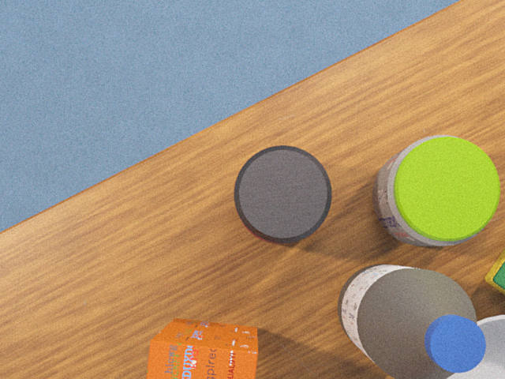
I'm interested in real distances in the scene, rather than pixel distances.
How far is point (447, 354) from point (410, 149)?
241 mm

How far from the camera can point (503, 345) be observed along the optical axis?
0.793m

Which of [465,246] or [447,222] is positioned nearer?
[447,222]

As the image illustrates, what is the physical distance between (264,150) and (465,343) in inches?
9.98

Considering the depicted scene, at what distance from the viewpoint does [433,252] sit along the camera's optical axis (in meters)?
0.806

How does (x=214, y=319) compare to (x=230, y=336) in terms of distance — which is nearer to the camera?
(x=230, y=336)

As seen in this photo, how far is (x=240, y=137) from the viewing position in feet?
2.664

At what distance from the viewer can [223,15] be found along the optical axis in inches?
65.98

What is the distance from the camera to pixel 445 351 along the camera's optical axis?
1.648 ft

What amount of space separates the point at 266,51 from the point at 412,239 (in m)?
0.986

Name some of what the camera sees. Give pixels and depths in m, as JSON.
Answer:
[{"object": "bottle", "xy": [411, 321], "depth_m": 0.567}]

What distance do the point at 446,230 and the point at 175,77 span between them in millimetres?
1044

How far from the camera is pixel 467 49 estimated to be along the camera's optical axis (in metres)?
0.817

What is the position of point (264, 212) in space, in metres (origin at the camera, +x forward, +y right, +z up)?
(0.698, 0.009, -0.017)

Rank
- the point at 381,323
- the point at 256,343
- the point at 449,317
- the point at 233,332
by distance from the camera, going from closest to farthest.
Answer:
the point at 449,317, the point at 381,323, the point at 256,343, the point at 233,332

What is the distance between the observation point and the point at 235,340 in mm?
668

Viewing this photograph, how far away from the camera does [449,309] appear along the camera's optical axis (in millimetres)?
570

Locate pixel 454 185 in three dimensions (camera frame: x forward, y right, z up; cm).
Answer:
(69.2, 15.0, 0.3)
